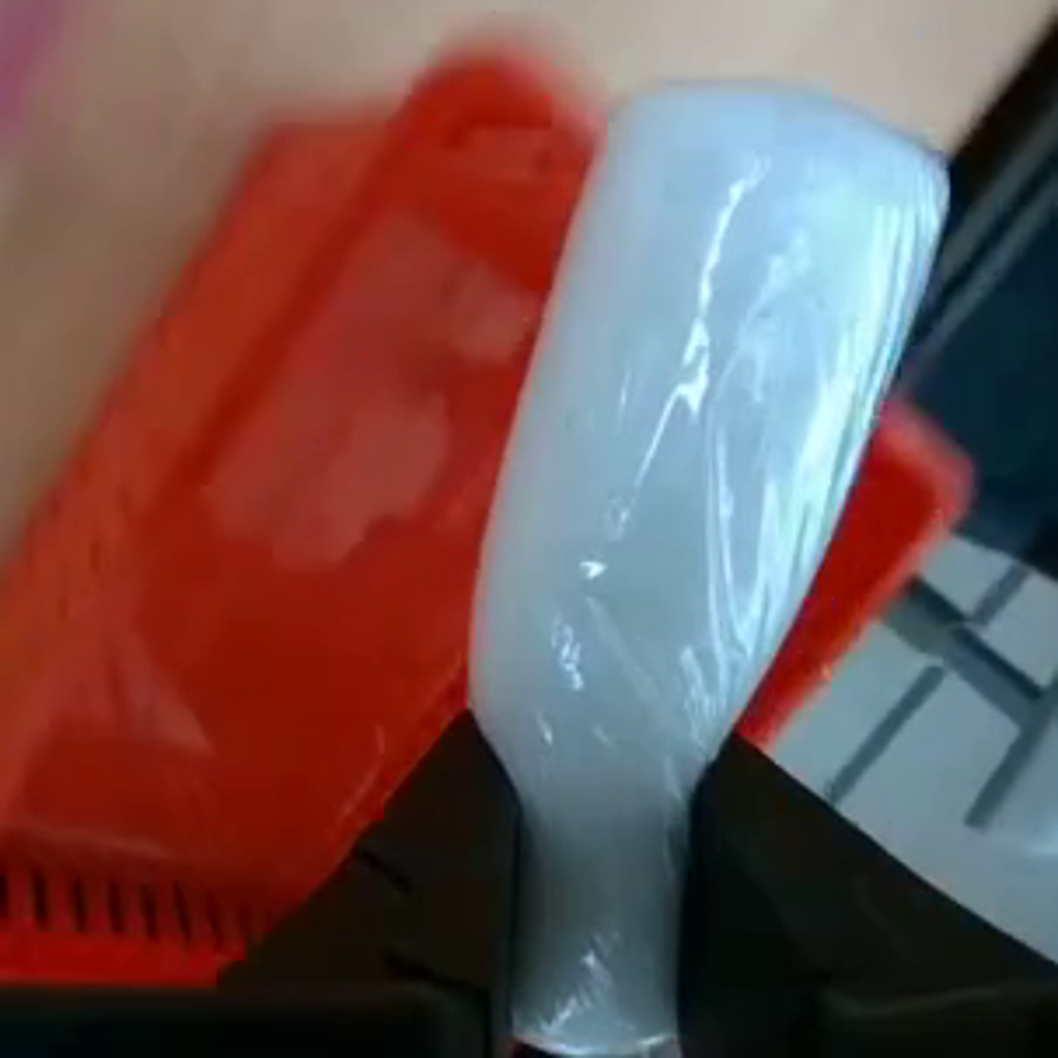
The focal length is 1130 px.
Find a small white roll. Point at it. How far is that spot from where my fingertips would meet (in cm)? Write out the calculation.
Where the fingertips would meet: pixel (554, 764), depth ≈ 11.0 cm
Small white roll: pixel (762, 207), depth ≈ 7.6 cm
Forward = object depth - fingertip depth = 7.6 - 11.0 = -3.4 cm
Right of the fingertips ≈ 1.1 cm
Down from the fingertips ≈ -4.3 cm
Distance = √(forward² + right² + down²) = √((-3.4)² + 1.1² + (-4.3)²) = 5.6 cm
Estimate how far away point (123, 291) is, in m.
0.157
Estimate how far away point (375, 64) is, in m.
0.156
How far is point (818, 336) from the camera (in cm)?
7.7
